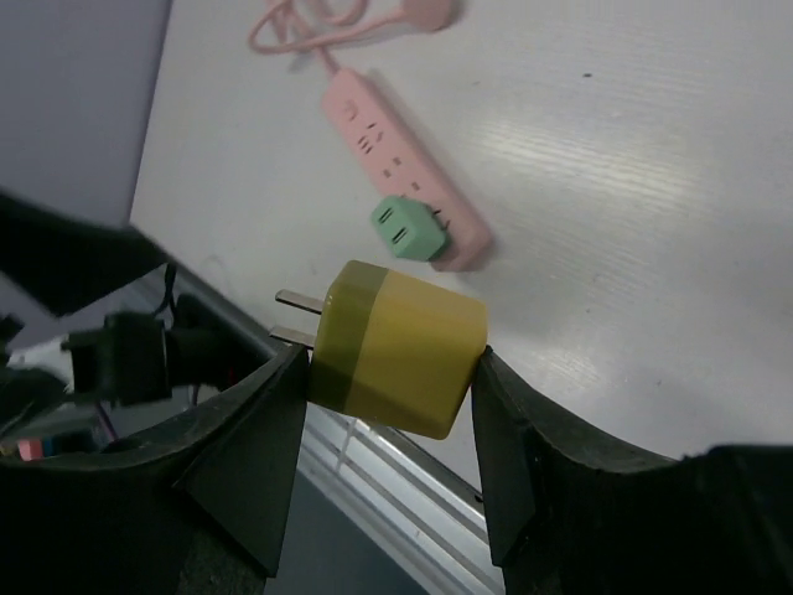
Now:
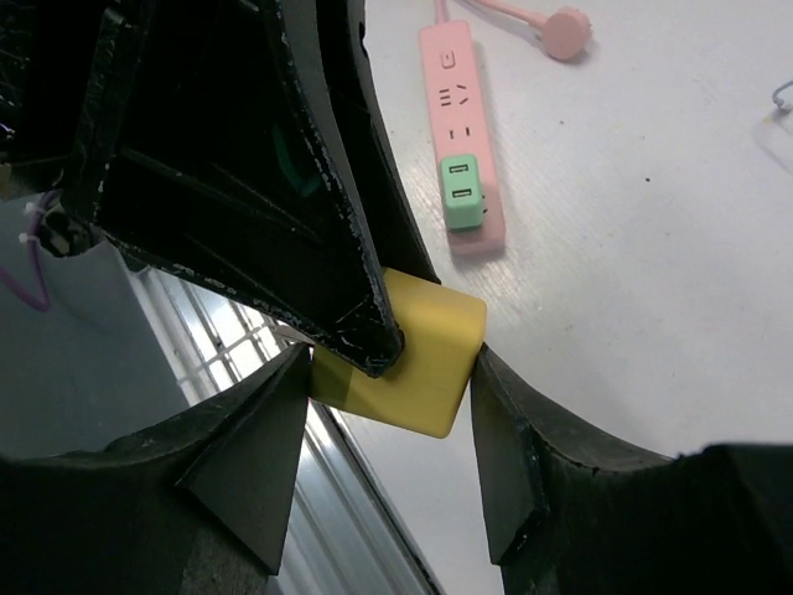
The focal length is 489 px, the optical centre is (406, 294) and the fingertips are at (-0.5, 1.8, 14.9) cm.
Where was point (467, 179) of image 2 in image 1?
[397, 220]
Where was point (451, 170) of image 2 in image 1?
[382, 220]
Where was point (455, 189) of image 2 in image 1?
[393, 235]
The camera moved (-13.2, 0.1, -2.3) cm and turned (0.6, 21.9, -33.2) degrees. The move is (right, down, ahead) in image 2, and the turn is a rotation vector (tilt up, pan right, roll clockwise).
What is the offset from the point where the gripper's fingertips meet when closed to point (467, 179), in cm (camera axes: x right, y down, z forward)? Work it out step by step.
Match in image 1: (397, 220)
Lens distortion: small
Without the rotation = (397, 220) rotated by (-0.6, -21.9, 33.2) degrees = (256, 173)
Disparity in x = 256 - 467 = -211 px
Pixels from centre = 256 - 406 = -150 px
Depth = (focal length * move right - pixels from centre * move ahead) / disparity = (489 * (-13.2) - (-150) * (-2.3)) / (-211) = (-6454.8 - 345) / (-211) = -6799.8 / (-211) = 32.2 cm
Right of the camera: about 4.1 cm
Down from the camera: about -7.7 cm
Offset = (right, down, depth) - fingertips = (4.1, -7.7, 32.2) - (-0.5, 1.8, 14.9) = (4.6, -9.5, 17.3) cm
Would the fingertips close on that exact spot? no
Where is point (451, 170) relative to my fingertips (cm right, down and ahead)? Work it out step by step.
Match in image 1: (382, 220)
Lens distortion: small
Without the rotation = (382, 220) rotated by (-0.6, -21.9, 33.2) degrees = (242, 163)
Disparity in x = 242 - 451 = -209 px
Pixels from centre = 242 - 406 = -164 px
Depth = (focal length * move right - pixels from centre * move ahead) / disparity = (489 * (-13.2) - (-164) * (-2.3)) / (-209) = (-6454.8 - 377.2) / (-209) = -6832 / (-209) = 32.7 cm
Right of the camera = (x - centre x) * depth / focal length = (451 - 406) * 32.7 / 489 = 3.0 cm
Down from the camera = (y - centre y) * depth / focal length = (170 - 294) * 32.7 / 489 = -8.3 cm
Offset = (right, down, depth) - fingertips = (3.0, -8.3, 32.7) - (-0.5, 1.8, 14.9) = (3.5, -10.1, 17.8) cm
Would the fingertips close on that exact spot? no
